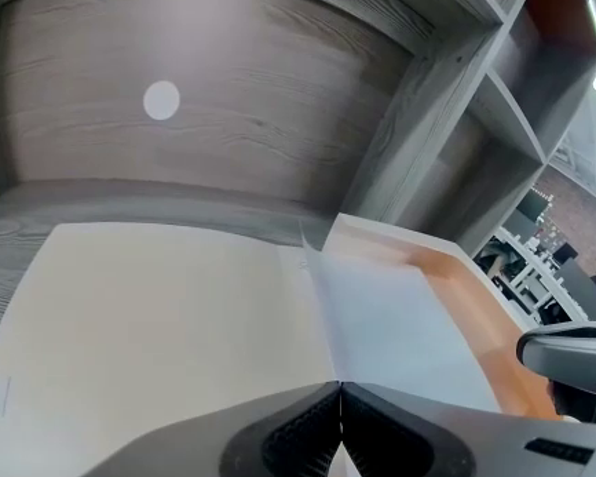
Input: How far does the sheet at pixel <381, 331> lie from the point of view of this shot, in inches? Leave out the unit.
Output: 6.7
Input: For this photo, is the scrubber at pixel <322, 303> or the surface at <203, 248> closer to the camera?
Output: Not found
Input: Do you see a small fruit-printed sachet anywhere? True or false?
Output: False
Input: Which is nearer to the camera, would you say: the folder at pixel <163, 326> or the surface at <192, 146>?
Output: folder at pixel <163, 326>
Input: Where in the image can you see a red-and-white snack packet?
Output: Not in the image
